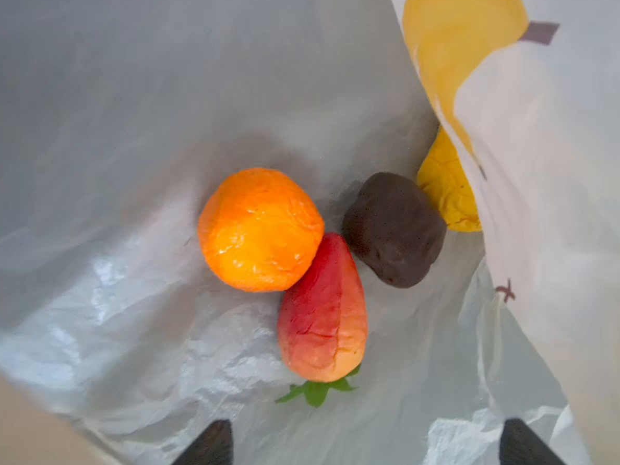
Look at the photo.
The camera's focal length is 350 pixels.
<question>What's the z-distance of point <296, 219> from the camera? In cm, please. Round it.</question>
<answer>~17 centimeters</answer>
<question>Need depth of point <162, 261> from the camera. In cm, please. Round it.</question>
<answer>~19 centimeters</answer>
<question>How much distance lies between point <29, 133> and the seemingly light glossy toy fruits near <325, 311>, point to point? In cm, please. Round it.</question>
<answer>~14 centimeters</answer>
<question>Report the depth value at point <85, 91>. In cm, please. Round it.</question>
<answer>~17 centimeters</answer>
<question>How far into the scene is point <73, 354>, counting from the camera? In cm, please. Round it.</question>
<answer>~18 centimeters</answer>
<question>How far off is the seemingly light glossy toy fruits near <325, 311> from whoever took this picture? In cm, please. Round it.</question>
<answer>~18 centimeters</answer>
<question>Depth to point <105, 219>, please. In cm, please. Round it.</question>
<answer>~18 centimeters</answer>
<question>Work out whether point <29, 133> or point <179, 305> is the more distant one.</question>
<answer>Point <179, 305></answer>
